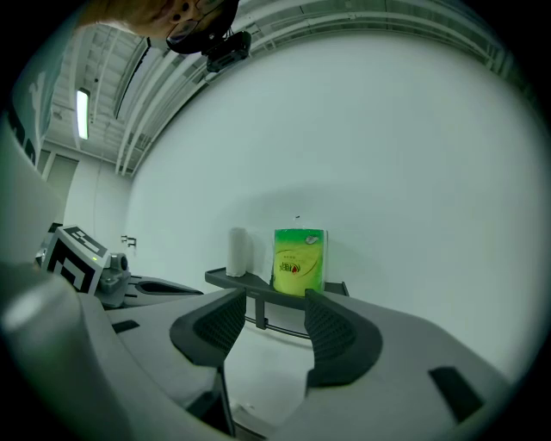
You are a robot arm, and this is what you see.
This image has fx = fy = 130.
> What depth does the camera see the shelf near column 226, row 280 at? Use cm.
23.0 centimetres
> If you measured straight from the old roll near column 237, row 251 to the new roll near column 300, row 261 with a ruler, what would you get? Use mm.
146 millimetres
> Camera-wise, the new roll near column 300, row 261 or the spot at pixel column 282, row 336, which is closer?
The new roll near column 300, row 261
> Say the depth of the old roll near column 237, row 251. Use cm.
26.7 centimetres
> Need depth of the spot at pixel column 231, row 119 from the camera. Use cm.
44.3 centimetres
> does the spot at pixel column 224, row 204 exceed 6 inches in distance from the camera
Yes
